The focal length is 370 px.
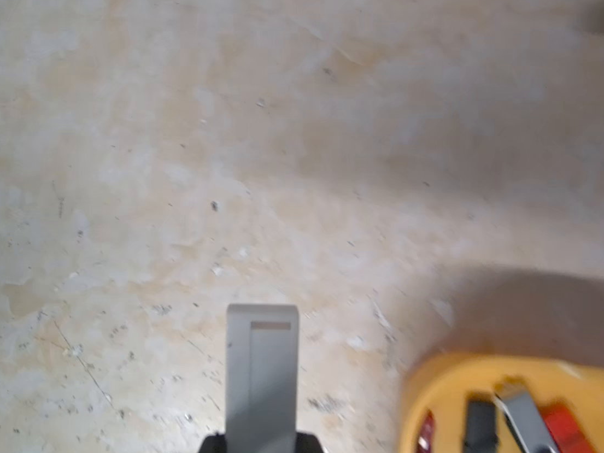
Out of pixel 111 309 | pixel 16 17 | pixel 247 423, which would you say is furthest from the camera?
pixel 16 17

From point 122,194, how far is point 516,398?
0.303 metres

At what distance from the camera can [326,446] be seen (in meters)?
0.257

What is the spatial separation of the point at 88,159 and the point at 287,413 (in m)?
0.274

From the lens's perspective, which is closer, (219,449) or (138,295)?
(219,449)

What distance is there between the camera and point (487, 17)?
28.8cm

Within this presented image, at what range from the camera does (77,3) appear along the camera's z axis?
0.949 feet

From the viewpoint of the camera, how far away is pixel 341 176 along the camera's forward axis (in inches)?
10.87

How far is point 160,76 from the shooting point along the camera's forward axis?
0.283 metres

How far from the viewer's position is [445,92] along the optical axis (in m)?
0.282

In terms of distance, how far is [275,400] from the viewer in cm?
8.1

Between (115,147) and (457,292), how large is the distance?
272 millimetres

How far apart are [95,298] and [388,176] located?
23.8cm

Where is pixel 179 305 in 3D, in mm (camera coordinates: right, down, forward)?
(-94, 56, 266)

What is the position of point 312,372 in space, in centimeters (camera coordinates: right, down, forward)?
(0.6, 9.8, 26.2)

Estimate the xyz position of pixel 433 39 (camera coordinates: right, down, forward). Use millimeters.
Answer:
(89, -123, 286)

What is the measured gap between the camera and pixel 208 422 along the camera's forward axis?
258mm

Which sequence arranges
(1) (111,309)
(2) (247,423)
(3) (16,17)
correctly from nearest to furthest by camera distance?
1. (2) (247,423)
2. (1) (111,309)
3. (3) (16,17)

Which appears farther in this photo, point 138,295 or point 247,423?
point 138,295

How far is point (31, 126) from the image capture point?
279mm

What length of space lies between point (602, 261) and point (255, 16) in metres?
0.288

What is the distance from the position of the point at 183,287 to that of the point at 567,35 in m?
0.312

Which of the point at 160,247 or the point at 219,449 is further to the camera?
the point at 160,247
